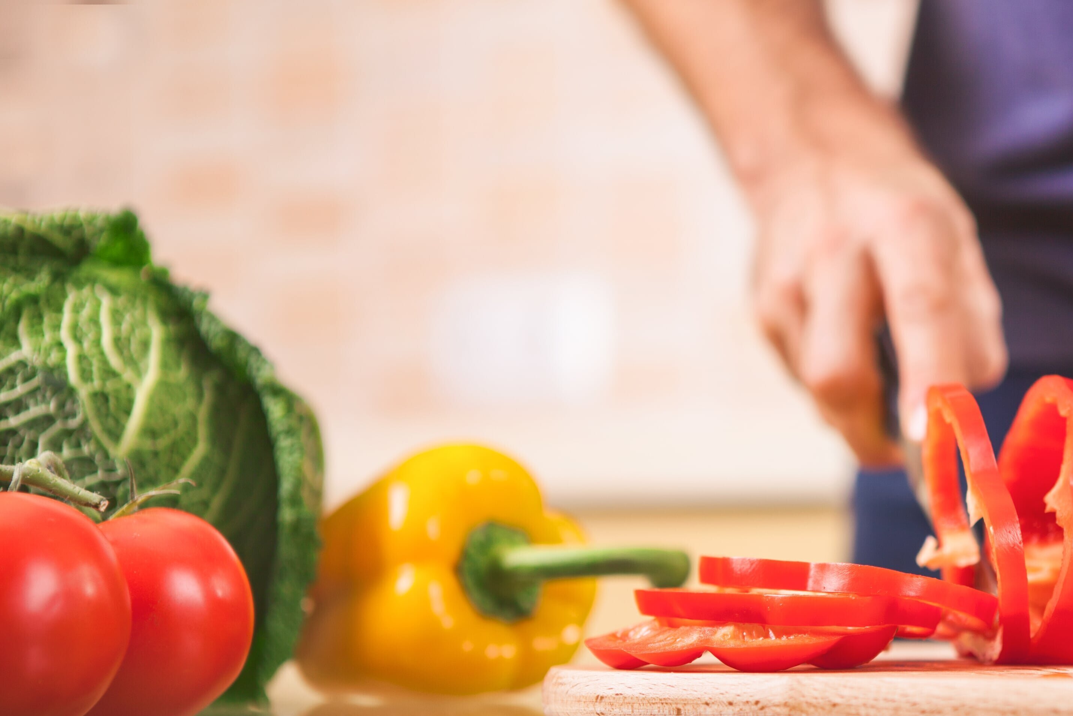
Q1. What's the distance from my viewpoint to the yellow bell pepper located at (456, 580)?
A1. 62.6 centimetres

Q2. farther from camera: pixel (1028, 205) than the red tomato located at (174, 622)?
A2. Yes

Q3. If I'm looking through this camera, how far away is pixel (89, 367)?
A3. 52.3 centimetres

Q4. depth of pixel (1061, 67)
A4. 72.8 centimetres

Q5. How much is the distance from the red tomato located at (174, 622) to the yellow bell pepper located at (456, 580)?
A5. 16.6 centimetres

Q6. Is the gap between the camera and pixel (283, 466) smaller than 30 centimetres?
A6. No

